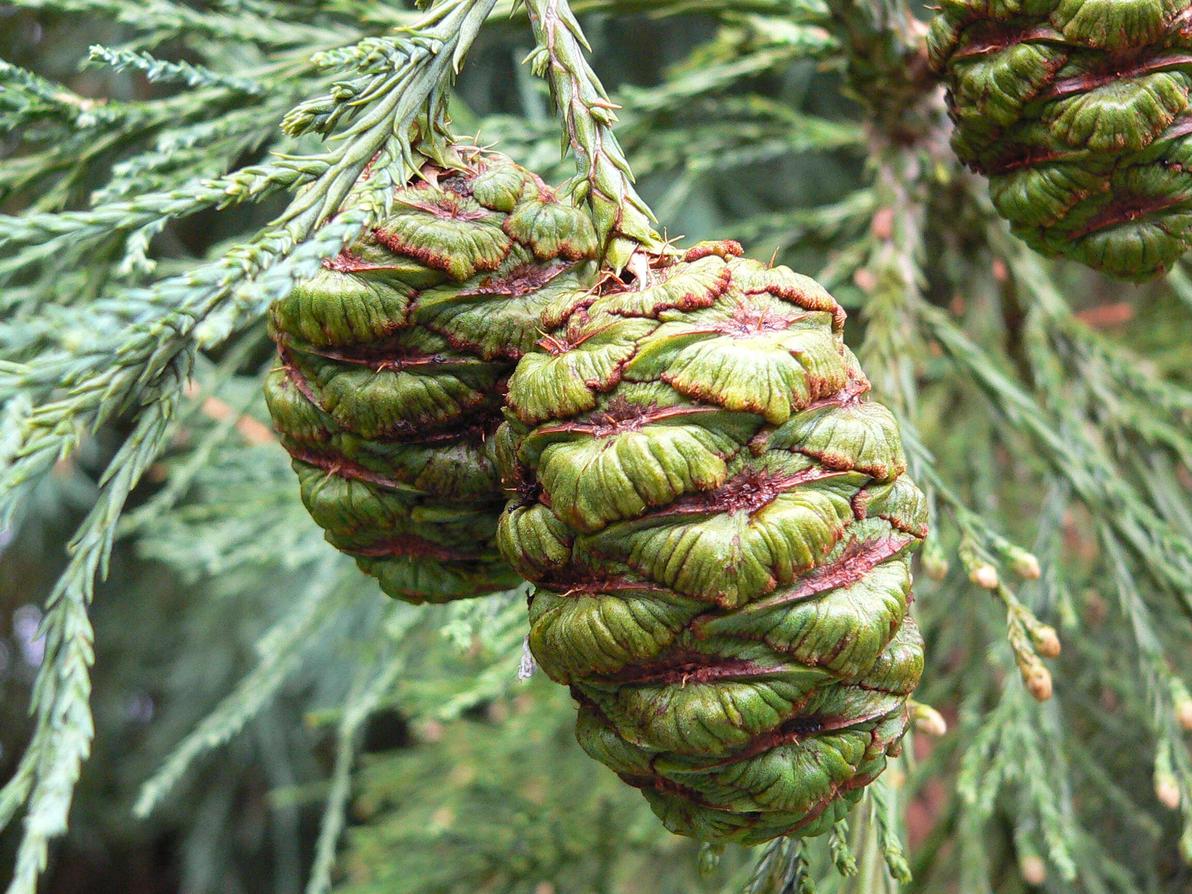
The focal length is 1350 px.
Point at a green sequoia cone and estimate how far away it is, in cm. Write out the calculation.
Pixel: (716, 544)
Edge pixels: (655, 263), (778, 834)
Span in the image = √((778 − 655)² + (834 − 263)²) = 584 px
True span ≈ 5.8 cm
Depth = focal length × true span ÷ span in the image = 1350 × 5.8 ÷ 584 = 13.4 cm
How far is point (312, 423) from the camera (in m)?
0.15
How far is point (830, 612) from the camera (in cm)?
13.0
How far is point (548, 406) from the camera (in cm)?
13.5
